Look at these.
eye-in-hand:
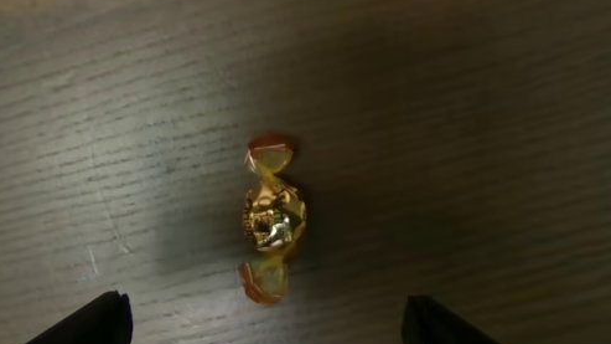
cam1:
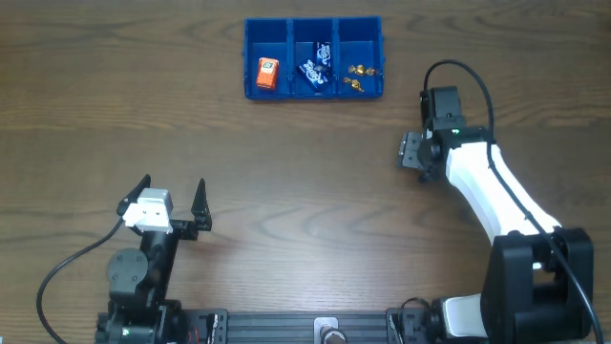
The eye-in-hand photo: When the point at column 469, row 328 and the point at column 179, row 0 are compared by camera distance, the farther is the point at column 179, row 0.
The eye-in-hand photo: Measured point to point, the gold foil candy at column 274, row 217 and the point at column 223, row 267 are 2.9 cm apart.
